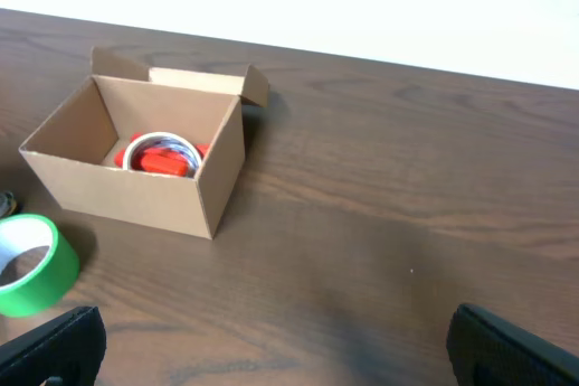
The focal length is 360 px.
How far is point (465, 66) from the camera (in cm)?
60.9
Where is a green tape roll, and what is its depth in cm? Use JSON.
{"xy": [25, 231], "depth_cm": 37.5}
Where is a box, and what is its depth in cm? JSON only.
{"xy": [134, 96], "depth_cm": 43.4}
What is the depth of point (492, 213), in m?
0.425
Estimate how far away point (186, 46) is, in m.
0.675
